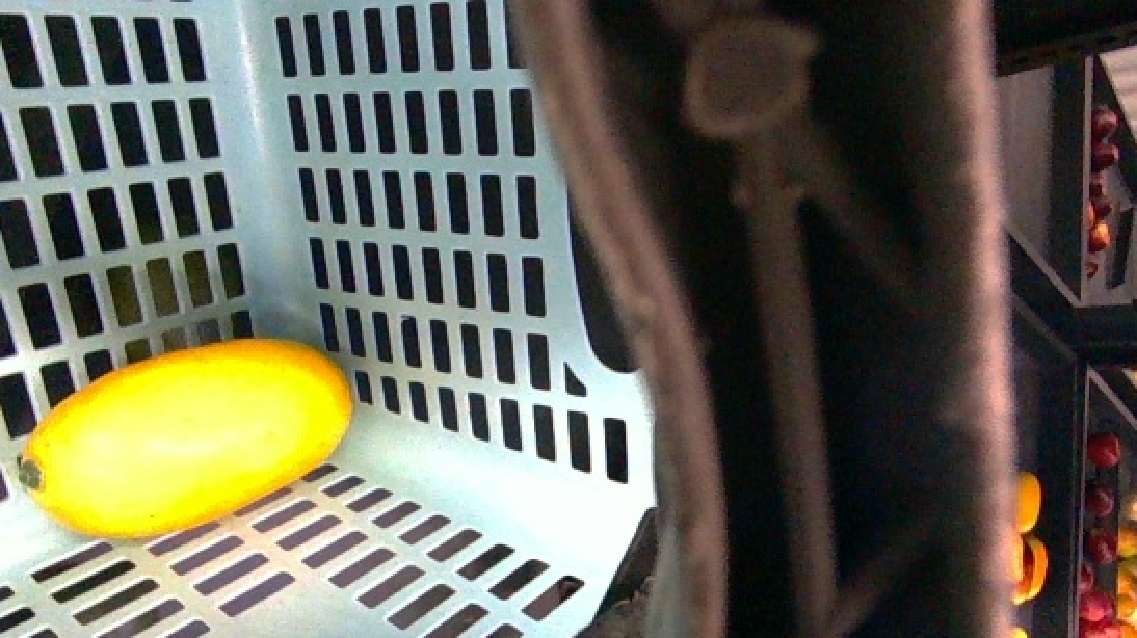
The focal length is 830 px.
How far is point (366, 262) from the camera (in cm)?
31.3
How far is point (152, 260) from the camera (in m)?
0.296
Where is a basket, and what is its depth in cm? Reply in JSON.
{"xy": [248, 113], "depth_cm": 30.8}
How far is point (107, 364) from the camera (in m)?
0.292
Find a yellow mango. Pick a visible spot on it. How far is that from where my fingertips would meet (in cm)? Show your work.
Where the fingertips would meet: at (696, 536), depth ≈ 10.2 cm
Yellow mango: at (183, 435), depth ≈ 26.8 cm
Forward = object depth − fingertip depth = 26.8 − 10.2 = 16.6 cm
Right of the fingertips ≈ -15.2 cm
Down from the fingertips ≈ 0.3 cm
Distance = √(forward² + right² + down²) = √(16.6² + (-15.2)² + 0.3²) = 22.5 cm
